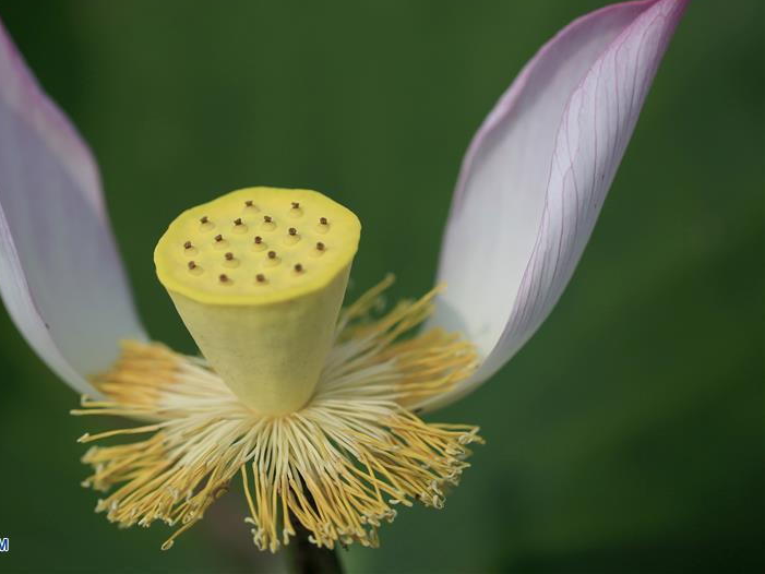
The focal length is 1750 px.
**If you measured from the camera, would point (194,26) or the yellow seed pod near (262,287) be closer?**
yellow seed pod near (262,287)

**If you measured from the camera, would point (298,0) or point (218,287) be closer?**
point (218,287)

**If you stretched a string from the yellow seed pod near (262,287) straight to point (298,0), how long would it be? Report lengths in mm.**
123

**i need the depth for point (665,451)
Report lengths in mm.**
354

